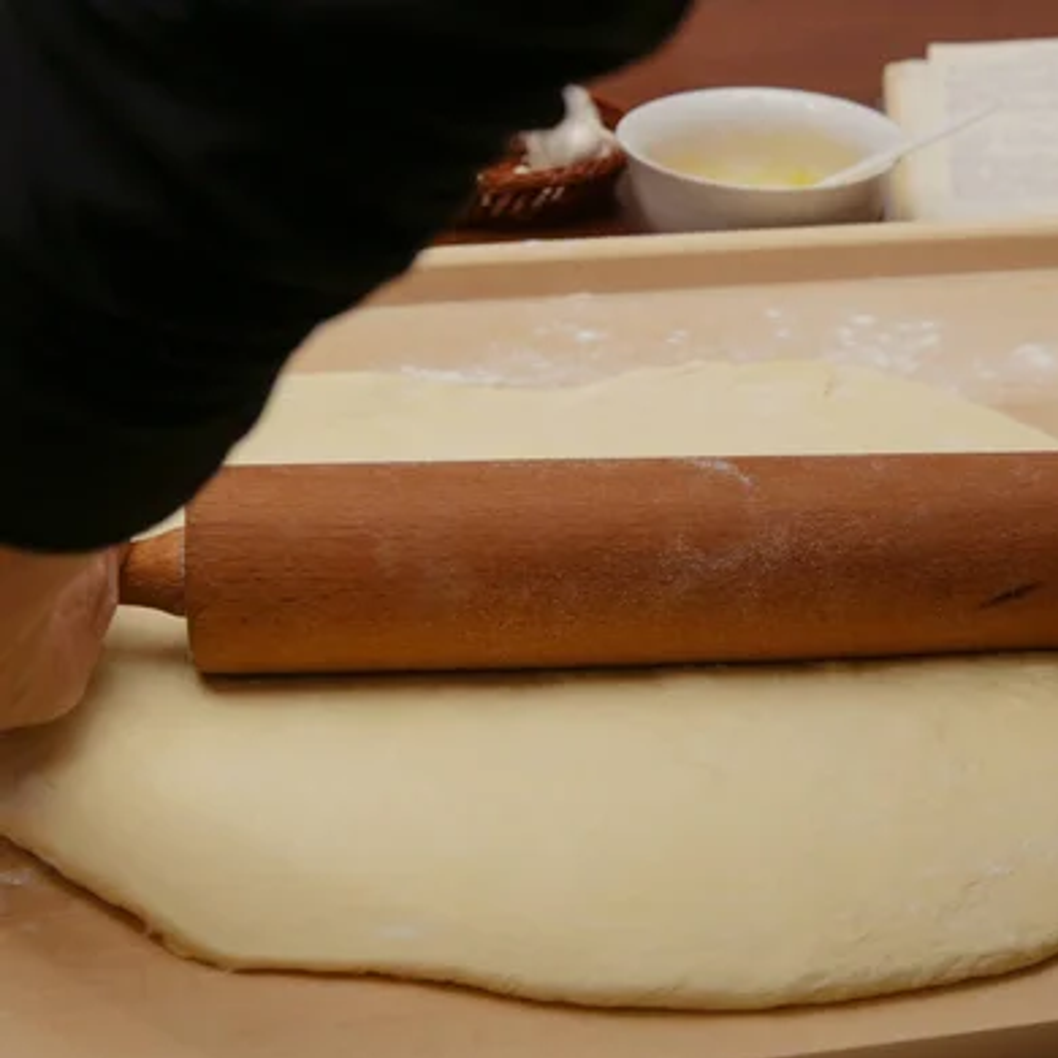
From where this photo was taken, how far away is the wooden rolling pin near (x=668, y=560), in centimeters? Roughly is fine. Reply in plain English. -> The wooden rolling pin near (x=668, y=560) lies at roughly 79 cm from the camera.
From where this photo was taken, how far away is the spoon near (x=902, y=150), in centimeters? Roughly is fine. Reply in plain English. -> The spoon near (x=902, y=150) lies at roughly 107 cm from the camera.
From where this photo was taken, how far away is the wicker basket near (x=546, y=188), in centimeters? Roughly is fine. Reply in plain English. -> The wicker basket near (x=546, y=188) lies at roughly 105 cm from the camera.
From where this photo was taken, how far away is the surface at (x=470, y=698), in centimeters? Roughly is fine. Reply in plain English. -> The surface at (x=470, y=698) lies at roughly 80 cm from the camera.
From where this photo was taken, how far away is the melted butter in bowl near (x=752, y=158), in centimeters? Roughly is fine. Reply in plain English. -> The melted butter in bowl near (x=752, y=158) lies at roughly 111 cm from the camera.
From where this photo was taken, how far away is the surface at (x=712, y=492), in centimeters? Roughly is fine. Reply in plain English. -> The surface at (x=712, y=492) lies at roughly 80 cm from the camera.
